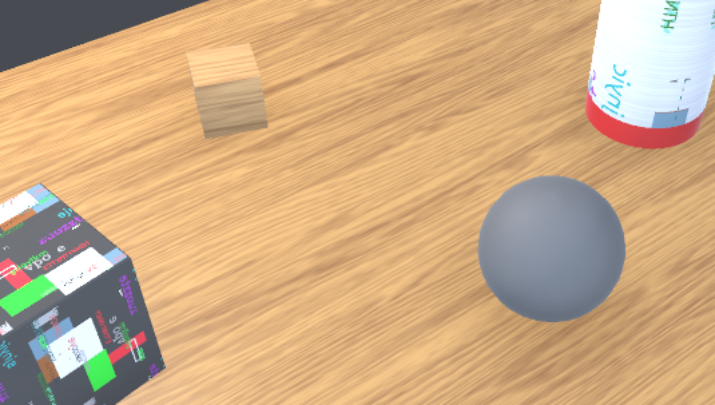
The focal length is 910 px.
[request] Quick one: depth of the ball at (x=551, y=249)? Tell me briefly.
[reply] It's roughly 37.7 cm from the lens.
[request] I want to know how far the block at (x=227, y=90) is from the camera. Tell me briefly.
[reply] 51.3 cm or so.
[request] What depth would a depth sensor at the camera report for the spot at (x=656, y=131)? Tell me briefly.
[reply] Close to 50.1 cm.
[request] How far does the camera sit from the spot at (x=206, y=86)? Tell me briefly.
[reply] Roughly 50.8 cm.
